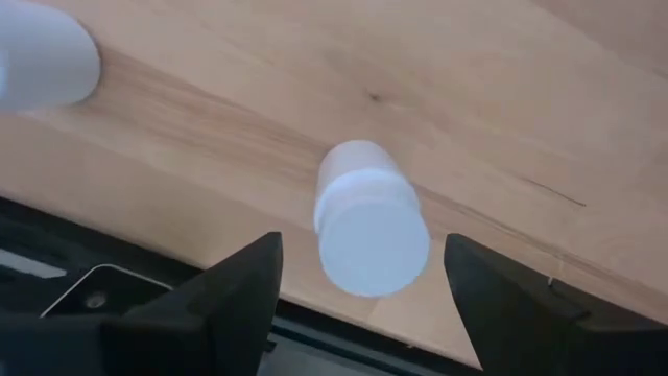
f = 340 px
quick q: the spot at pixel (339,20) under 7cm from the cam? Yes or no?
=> No
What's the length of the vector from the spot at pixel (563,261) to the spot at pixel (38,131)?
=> About 29.0cm.
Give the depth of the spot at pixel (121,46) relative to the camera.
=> Close to 15.2cm.
